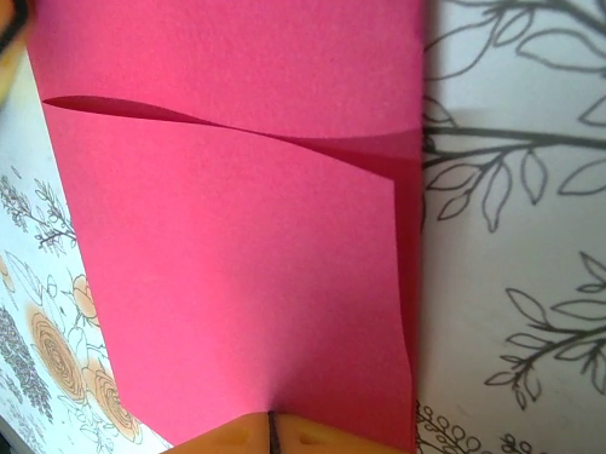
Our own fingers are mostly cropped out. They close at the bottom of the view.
To get the tool pointing straight at the pink sheet located at x=300, y=55, which way do I go and by how much (centimetres)? Round it. Answer in a sentence.
In the plane at right angles to the fingers, the tool must move to align with the pink sheet located at x=300, y=55 by 0cm to the right and 7cm up.
In the gripper's frame, what is the left/right and up/down move toward the paper located at x=238, y=251 (centimetres)? Round it. Answer in a sentence.
To line the gripper up with the paper located at x=238, y=251, it should move 1cm to the left and 4cm up.
